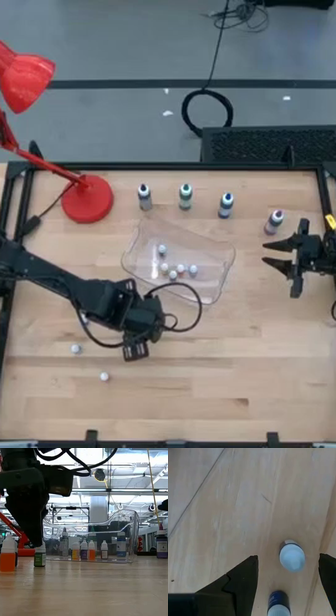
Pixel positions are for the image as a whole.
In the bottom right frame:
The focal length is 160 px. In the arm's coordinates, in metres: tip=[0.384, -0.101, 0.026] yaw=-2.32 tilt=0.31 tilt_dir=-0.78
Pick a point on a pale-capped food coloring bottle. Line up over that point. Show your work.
Pale-capped food coloring bottle: at (291, 557)
Where the gripper would land: (287, 558)
Error right in the image ~ 0.002 m
Error up in the image ~ 0.003 m
Image right, in the arm's axes = (cos(yaw), sin(yaw)) = (cos(-2.32), sin(-2.32)) = (-0.681, -0.732)
Image up, in the arm's axes = (-sin(yaw), cos(yaw)) = (0.732, -0.681)
Move = error right * image right + error up * image up = 0.002 * (-0.681, -0.732) + 0.003 * (0.732, -0.681) = (0.001, -0.004) m
New position = tip + move = (0.384, -0.101) + (0.001, -0.004) = (0.385, -0.105) m
Length of the move = sqrt(0.001**2 + (-0.004)**2) = 0.004 m
Lined up before the move (within 0.02 m)? 0.004 < 0.02, so yes
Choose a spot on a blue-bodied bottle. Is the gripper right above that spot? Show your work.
Blue-bodied bottle: at (278, 604)
Where the gripper would land: (287, 558)
Error right in the image ~ -0.007 m
Error up in the image ~ -0.037 m
Image right, in the arm's axes = (cos(yaw), sin(yaw)) = (cos(-2.32), sin(-2.32)) = (-0.681, -0.732)
Image up, in the arm's axes = (-sin(yaw), cos(yaw)) = (0.732, -0.681)
Move = error right * image right + error up * image up = -0.007 * (-0.681, -0.732) + (-0.037) * (0.732, -0.681) = (-0.022, 0.030) m
New position = tip + move = (0.384, -0.101) + (-0.022, 0.030) = (0.362, -0.071) m
Length of the move = sqrt((-0.022)**2 + 0.030**2) = 0.037 m
Lined up (within 0.02 m)? 0.037 >= 0.02, so no
